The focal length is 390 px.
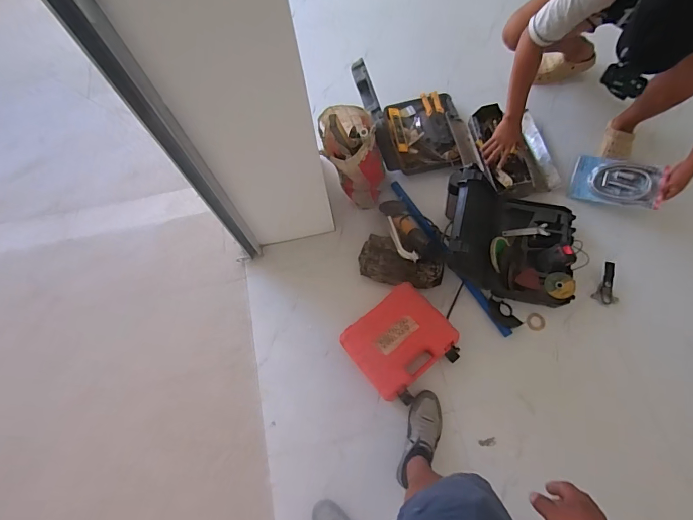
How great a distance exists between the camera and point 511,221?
1377mm

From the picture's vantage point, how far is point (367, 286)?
4.606ft

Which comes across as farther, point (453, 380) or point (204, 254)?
point (204, 254)

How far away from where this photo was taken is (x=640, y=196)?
135.2cm

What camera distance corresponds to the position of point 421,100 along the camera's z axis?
1.623 metres

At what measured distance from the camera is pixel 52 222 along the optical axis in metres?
1.681

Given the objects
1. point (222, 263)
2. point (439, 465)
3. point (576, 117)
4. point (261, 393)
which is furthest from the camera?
point (576, 117)

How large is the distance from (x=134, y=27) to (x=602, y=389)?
59.07 inches

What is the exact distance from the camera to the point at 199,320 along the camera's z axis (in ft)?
4.833

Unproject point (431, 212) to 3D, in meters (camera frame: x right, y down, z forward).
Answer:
(0.322, -0.179, 1.480)

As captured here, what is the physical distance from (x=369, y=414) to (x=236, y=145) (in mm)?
896

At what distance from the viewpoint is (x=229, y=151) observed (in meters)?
0.999

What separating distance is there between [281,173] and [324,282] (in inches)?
17.76

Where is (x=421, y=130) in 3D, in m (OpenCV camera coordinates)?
(0.310, -0.534, 1.598)

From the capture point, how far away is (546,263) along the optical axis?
1335 mm

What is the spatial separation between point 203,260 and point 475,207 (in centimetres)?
101.8

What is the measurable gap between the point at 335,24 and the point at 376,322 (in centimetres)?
142.7

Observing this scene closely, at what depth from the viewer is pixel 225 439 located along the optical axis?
126.3 cm

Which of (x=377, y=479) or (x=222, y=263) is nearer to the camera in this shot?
(x=377, y=479)

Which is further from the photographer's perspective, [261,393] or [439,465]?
[261,393]

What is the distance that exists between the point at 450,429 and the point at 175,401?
0.924 metres

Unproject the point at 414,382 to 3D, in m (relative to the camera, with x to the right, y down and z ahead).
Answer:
(0.210, 0.379, 1.225)

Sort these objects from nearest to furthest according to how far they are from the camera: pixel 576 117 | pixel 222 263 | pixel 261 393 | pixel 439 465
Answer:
pixel 439 465
pixel 261 393
pixel 222 263
pixel 576 117
